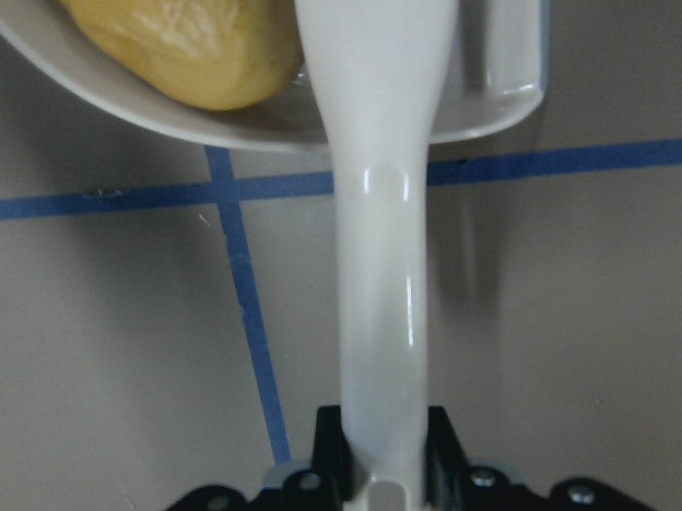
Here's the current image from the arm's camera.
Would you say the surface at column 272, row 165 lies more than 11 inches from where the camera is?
no
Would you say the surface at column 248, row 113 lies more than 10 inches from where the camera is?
no
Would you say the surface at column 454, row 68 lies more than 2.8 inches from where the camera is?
yes
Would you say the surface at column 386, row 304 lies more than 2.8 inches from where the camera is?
yes
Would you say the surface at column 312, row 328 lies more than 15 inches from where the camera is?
no
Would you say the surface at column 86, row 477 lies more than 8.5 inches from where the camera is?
yes
